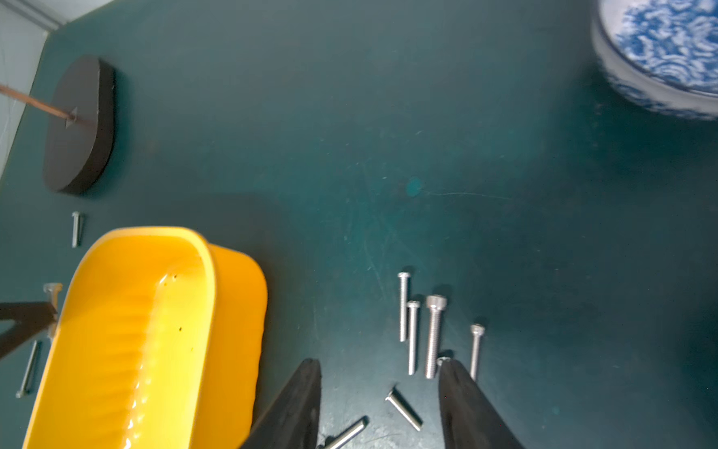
Prompt: Depth-wise, how much farther is point 280,181 than point 439,336, in centimetres?
Response: 8.3 centimetres

Prompt: Which has the larger distance to the camera, point 486,112 or point 77,373?
Response: point 77,373

Prompt: Depth of point 226,185 from the viewer, in centimetres?
Response: 28.9 centimetres

Prompt: Tell me if point 313,125 is nearer to the camera than 40 centimetres. True or false?
Response: true

